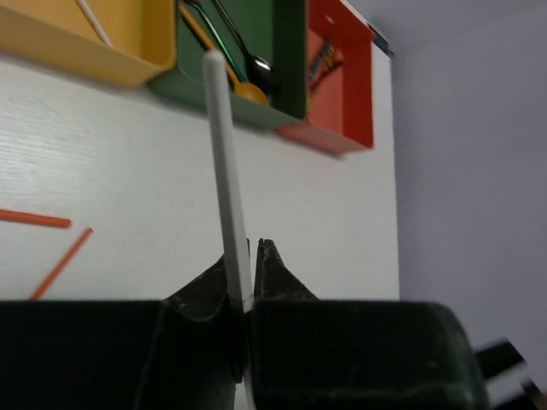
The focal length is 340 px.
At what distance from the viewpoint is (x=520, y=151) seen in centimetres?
64.6

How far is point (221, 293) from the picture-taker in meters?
0.084

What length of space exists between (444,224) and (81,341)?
810 mm

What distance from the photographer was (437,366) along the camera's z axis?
1.18 inches

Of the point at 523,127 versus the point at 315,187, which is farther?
the point at 523,127

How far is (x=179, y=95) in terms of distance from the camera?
1.068ft

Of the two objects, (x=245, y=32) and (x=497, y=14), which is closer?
(x=245, y=32)

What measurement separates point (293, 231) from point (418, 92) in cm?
53.7

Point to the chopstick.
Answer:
(224, 171)

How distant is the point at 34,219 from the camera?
0.247 m

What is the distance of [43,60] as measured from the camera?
253 mm

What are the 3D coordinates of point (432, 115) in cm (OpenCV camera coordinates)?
(37.7, -21.1, 76.0)

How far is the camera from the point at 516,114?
2.143 ft

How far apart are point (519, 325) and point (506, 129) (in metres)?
0.383

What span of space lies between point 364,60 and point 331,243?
315mm

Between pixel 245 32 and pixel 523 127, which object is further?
pixel 523 127

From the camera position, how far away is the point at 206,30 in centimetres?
37.4

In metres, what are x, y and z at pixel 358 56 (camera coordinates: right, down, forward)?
(0.157, -0.260, 0.572)
